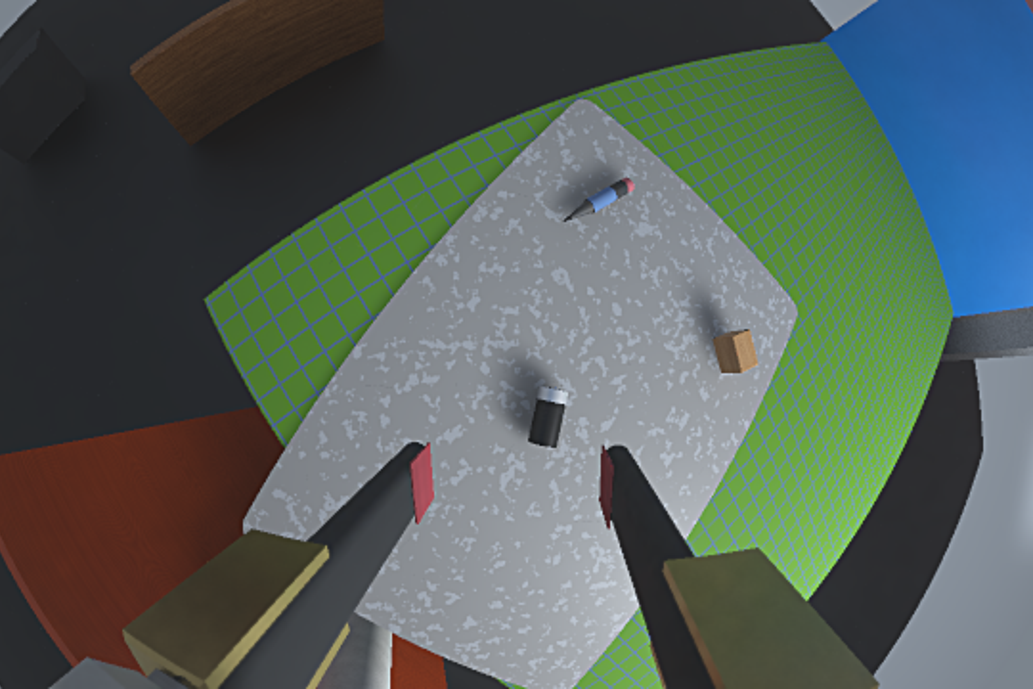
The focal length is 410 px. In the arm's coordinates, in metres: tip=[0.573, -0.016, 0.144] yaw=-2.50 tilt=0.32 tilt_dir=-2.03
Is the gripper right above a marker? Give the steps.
Marker: at (601, 198)
Spot straight below the gripper: (461, 415)
Offset right in the image ≈ 0.130 m
Offset up in the image ≈ 0.207 m
Image right, in the arm's axes = (cos(yaw), sin(yaw)) = (cos(-2.50), sin(-2.50)) = (-0.801, -0.598)
Image up, in the arm's axes = (-sin(yaw), cos(yaw)) = (0.598, -0.801)
Move = offset right × image right + offset up × image up = 0.130 × (-0.801, -0.598) + 0.207 × (0.598, -0.801) = (0.020, -0.244) m
Target = tip + move = (0.573, -0.016) + (0.020, -0.244) = (0.593, -0.260) m
Length of the move = √(0.020² + (-0.244)²) = 0.245 m
Lined up (within 0.02 m)? 0.245 ≥ 0.02, so no
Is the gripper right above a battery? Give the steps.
Battery: at (548, 416)
Spot straight below the gripper: (461, 415)
Offset right in the image ≈ 0.071 m
Offset up in the image ≈ 0.000 m
Image right, in the arm's axes = (cos(yaw), sin(yaw)) = (cos(-2.50), sin(-2.50)) = (-0.801, -0.598)
Image up, in the arm's axes = (-sin(yaw), cos(yaw)) = (0.598, -0.801)
Move = offset right × image right + offset up × image up = 0.071 × (-0.801, -0.598) + 0.000 × (0.598, -0.801) = (-0.057, -0.042) m
Target = tip + move = (0.573, -0.016) + (-0.057, -0.042) = (0.516, -0.058) m
Length of the move = √((-0.057)² + (-0.042)²) = 0.071 m
Lined up (within 0.02 m)? 0.071 ≥ 0.02, so no
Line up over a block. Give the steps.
Block: at (735, 351)
Spot straight below the gripper: (461, 415)
Offset right in the image ≈ 0.274 m
Offset up in the image ≈ 0.058 m
Image right, in the arm's axes = (cos(yaw), sin(yaw)) = (cos(-2.50), sin(-2.50)) = (-0.801, -0.598)
Image up, in the arm's axes = (-sin(yaw), cos(yaw)) = (0.598, -0.801)
Move = offset right × image right + offset up × image up = 0.274 × (-0.801, -0.598) + 0.058 × (0.598, -0.801) = (-0.185, -0.210) m
Target = tip + move = (0.573, -0.016) + (-0.185, -0.210) = (0.388, -0.226) m
Length of the move = √((-0.185)² + (-0.210)²) = 0.280 m
Lined up before moving (within 0.02 m)? 0.280 ≥ 0.02, so no
